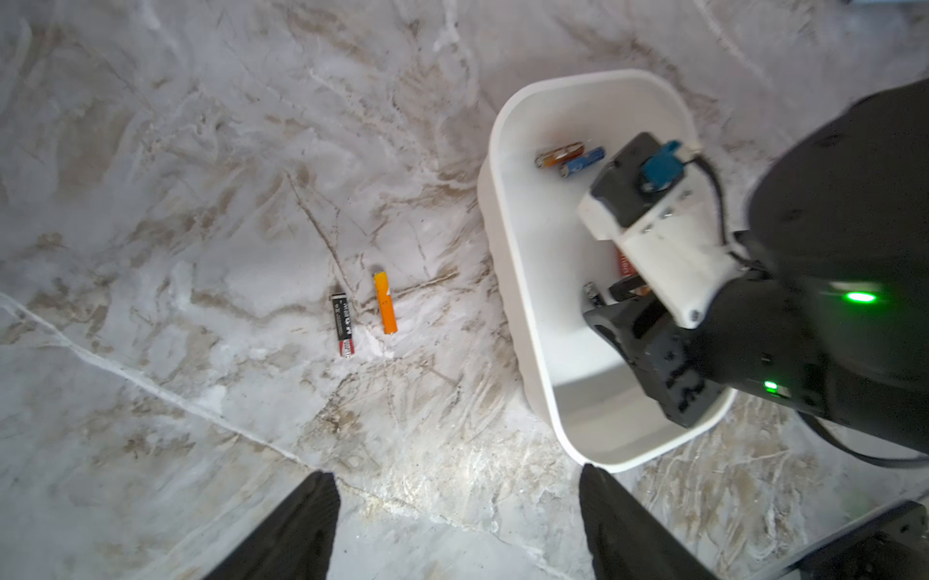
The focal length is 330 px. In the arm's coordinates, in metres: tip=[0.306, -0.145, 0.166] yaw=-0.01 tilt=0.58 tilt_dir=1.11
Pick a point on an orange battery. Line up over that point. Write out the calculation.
Orange battery: at (382, 284)
Spot straight below the gripper: (403, 383)
Error right in the picture ~ -0.016 m
Error up in the picture ~ 0.068 m
Picture right, in the arm's axes = (cos(yaw), sin(yaw)) = (cos(-0.01), sin(-0.01)) = (1.000, -0.010)
Picture up, in the arm's axes = (-sin(yaw), cos(yaw)) = (0.010, 1.000)
Move = error right * picture right + error up * picture up = -0.016 * (1.000, -0.010) + 0.068 * (0.010, 1.000) = (-0.015, 0.068) m
New position = tip + move = (0.306, -0.145) + (-0.015, 0.068) = (0.291, -0.077) m
Length of the move = sqrt((-0.015)**2 + 0.068**2) = 0.070 m
Lined up to begin with (within 0.02 m)? 0.070 >= 0.02, so no
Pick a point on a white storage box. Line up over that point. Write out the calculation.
White storage box: at (585, 393)
Spot straight below the gripper: (403, 383)
Error right in the picture ~ 0.157 m
Error up in the picture ~ -0.017 m
Picture right, in the arm's axes = (cos(yaw), sin(yaw)) = (cos(-0.01), sin(-0.01)) = (1.000, -0.010)
Picture up, in the arm's axes = (-sin(yaw), cos(yaw)) = (0.010, 1.000)
Move = error right * picture right + error up * picture up = 0.157 * (1.000, -0.010) + (-0.017) * (0.010, 1.000) = (0.157, -0.019) m
New position = tip + move = (0.306, -0.145) + (0.157, -0.019) = (0.463, -0.164) m
Length of the move = sqrt(0.157**2 + (-0.019)**2) = 0.158 m
Lined up to begin with (within 0.02 m)? 0.158 >= 0.02, so no
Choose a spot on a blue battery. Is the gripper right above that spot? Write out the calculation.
Blue battery: at (582, 162)
Spot straight below the gripper: (403, 383)
Error right in the picture ~ 0.149 m
Error up in the picture ~ 0.169 m
Picture right, in the arm's axes = (cos(yaw), sin(yaw)) = (cos(-0.01), sin(-0.01)) = (1.000, -0.010)
Picture up, in the arm's axes = (-sin(yaw), cos(yaw)) = (0.010, 1.000)
Move = error right * picture right + error up * picture up = 0.149 * (1.000, -0.010) + 0.169 * (0.010, 1.000) = (0.151, 0.168) m
New position = tip + move = (0.306, -0.145) + (0.151, 0.168) = (0.457, 0.023) m
Length of the move = sqrt(0.151**2 + 0.168**2) = 0.226 m
Lined up (within 0.02 m)? 0.226 >= 0.02, so no
